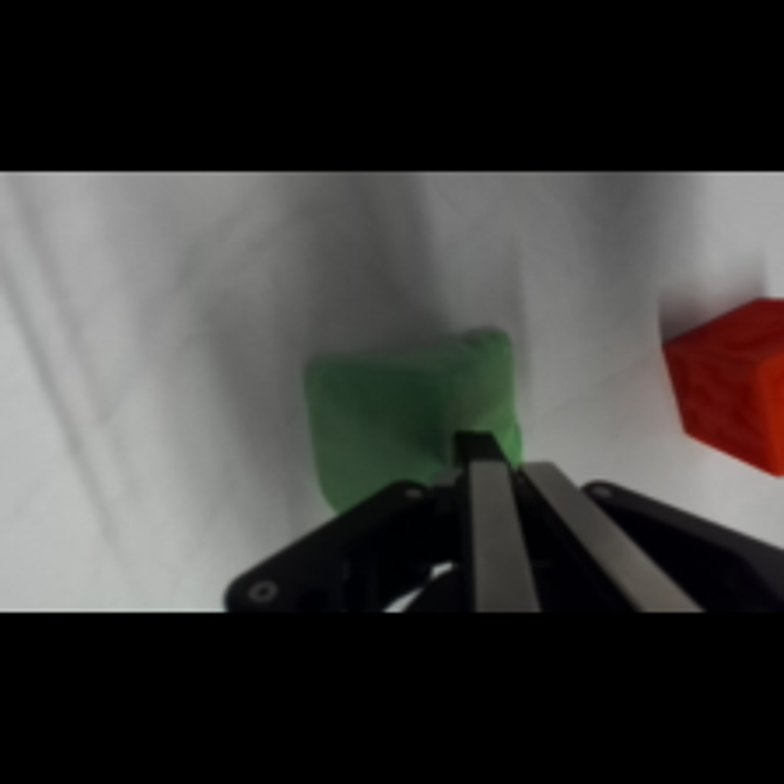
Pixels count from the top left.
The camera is twenty centimetres above the tabletop.
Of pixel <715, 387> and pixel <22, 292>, pixel <715, 387> is higher.
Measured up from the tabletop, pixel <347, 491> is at two centimetres.
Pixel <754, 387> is five centimetres above the tabletop.
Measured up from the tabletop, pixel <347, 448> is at two centimetres.
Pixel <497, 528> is twelve centimetres above the tabletop.
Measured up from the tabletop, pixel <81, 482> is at zero centimetres.
